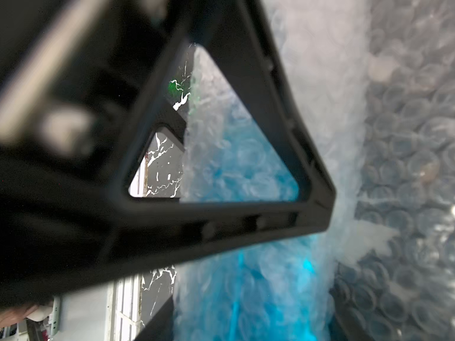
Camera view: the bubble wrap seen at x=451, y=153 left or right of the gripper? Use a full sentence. To grasp the bubble wrap seen at x=451, y=153, the jaws have to slide right.
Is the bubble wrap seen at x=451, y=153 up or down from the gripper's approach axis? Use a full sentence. For pointing at the bubble wrap seen at x=451, y=153, the required vertical shift in the gripper frame is up.
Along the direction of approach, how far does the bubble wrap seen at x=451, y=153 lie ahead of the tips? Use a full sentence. Counting only the direction the gripper points, the bubble wrap seen at x=451, y=153 is ahead of the jaw tips by 0.005 m.
